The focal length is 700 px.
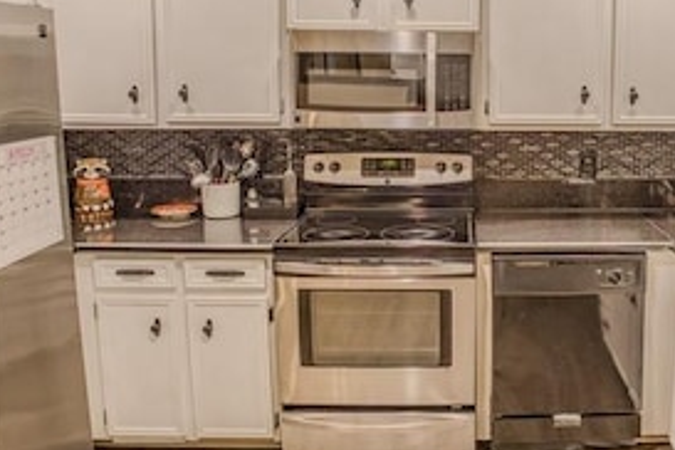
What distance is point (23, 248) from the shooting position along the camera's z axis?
205 cm

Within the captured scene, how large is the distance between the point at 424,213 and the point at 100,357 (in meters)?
1.43

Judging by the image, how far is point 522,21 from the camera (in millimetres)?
2808

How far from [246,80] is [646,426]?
87.6 inches

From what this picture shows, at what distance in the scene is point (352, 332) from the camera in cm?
283

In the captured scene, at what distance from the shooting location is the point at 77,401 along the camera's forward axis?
2375mm

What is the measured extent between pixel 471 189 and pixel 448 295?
641 millimetres

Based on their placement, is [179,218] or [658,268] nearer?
[658,268]

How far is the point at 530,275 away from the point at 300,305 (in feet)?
2.98

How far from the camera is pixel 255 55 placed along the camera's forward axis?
303cm

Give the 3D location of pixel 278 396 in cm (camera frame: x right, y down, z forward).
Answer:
(-21, 68, 300)

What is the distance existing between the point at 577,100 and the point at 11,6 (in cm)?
205

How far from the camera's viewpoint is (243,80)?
307 centimetres

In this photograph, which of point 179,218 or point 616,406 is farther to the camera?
point 179,218

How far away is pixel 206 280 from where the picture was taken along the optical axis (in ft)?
9.61

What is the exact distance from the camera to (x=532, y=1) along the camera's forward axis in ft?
9.15

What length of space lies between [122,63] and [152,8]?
0.87 feet

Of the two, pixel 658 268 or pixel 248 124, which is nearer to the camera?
pixel 658 268

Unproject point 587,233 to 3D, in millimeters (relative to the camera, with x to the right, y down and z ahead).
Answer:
(1040, 38, 2755)

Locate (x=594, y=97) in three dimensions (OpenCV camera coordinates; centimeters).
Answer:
(111, -55, 282)

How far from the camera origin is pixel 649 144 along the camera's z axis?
3.05m
